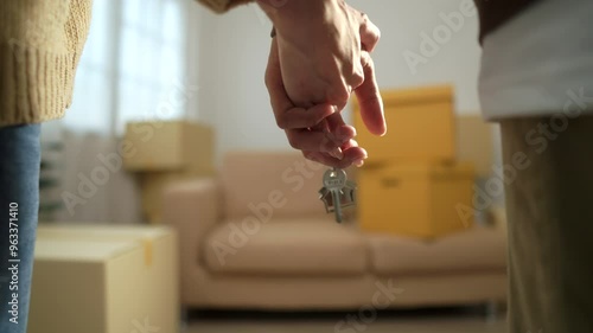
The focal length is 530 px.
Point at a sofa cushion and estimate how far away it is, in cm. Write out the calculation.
Pixel: (286, 248)
Edge pixels: (203, 248), (367, 250)
Span in the image = sqrt((367 - 203)^2 + (250 - 248)^2) = 164 px
True span ≈ 65.8 cm
Distance from the camera = focal length * true span / span in the image = 530 * 65.8 / 164 = 212.6 cm
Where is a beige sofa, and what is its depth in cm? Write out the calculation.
Pixel: (311, 249)
Edge pixels: (164, 218), (505, 285)
Span in the image = sqrt((505 - 164)^2 + (285 - 218)^2) = 348 px
True span ≈ 142.5 cm
Distance from the camera = focal length * true span / span in the image = 530 * 142.5 / 348 = 217.0 cm
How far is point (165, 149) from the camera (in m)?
2.631
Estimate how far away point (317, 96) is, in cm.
92.9
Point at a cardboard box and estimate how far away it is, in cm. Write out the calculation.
Pixel: (414, 198)
Edge pixels: (358, 203), (472, 193)
Span in the image = sqrt((472 - 358)^2 + (203 - 193)^2) = 114 px
True span ≈ 47.4 cm
Distance from the camera = focal length * true span / span in the image = 530 * 47.4 / 114 = 220.4 cm
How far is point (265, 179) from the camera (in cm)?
266.6
